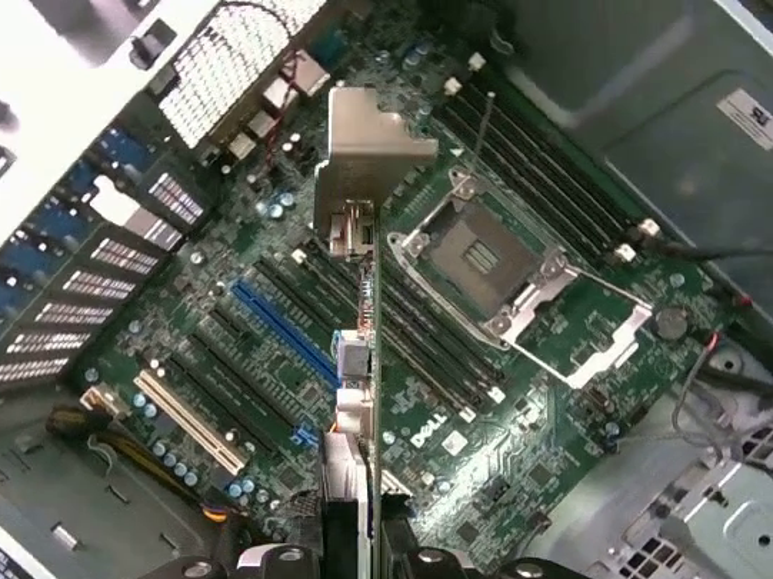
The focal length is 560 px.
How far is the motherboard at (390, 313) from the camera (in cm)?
35.4
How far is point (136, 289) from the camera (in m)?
0.35
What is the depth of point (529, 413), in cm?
35.4
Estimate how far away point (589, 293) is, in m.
0.35
